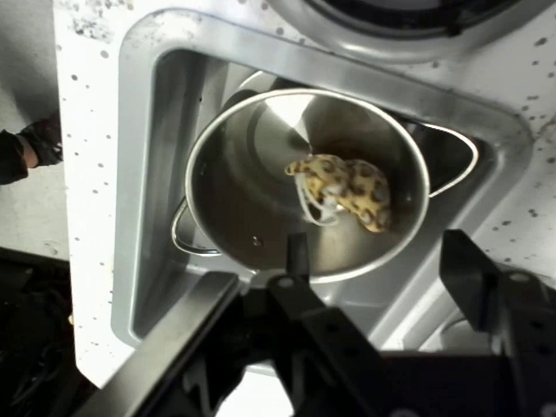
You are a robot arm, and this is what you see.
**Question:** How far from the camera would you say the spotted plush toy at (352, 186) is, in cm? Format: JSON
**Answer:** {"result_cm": 22}

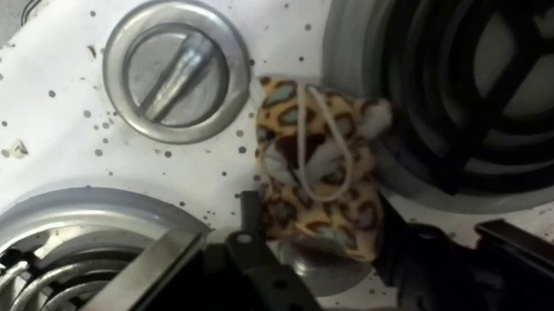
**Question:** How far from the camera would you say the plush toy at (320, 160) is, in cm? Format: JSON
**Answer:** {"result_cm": 14}

